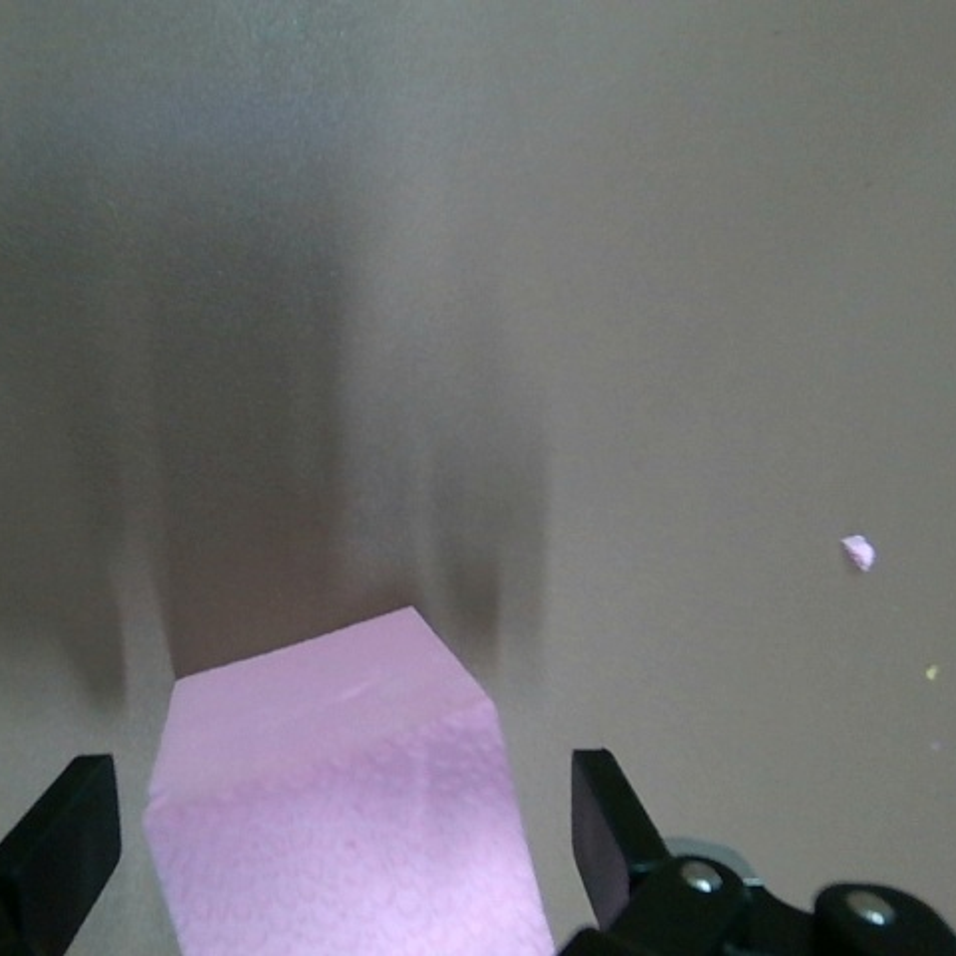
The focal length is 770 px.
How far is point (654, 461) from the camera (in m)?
0.20
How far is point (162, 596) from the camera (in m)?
0.18
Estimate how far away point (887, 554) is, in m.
0.22
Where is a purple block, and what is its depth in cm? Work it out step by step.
Position in the image: (333, 811)
Endpoints: (157, 861), (509, 774)
Size in the image = √((509 - 157)² + (861 - 774)²) = 363 px
Actual size ≈ 5.9 cm
Depth = focal length · actual size / size in the image = 770 · 5.9 / 363 = 12.5 cm
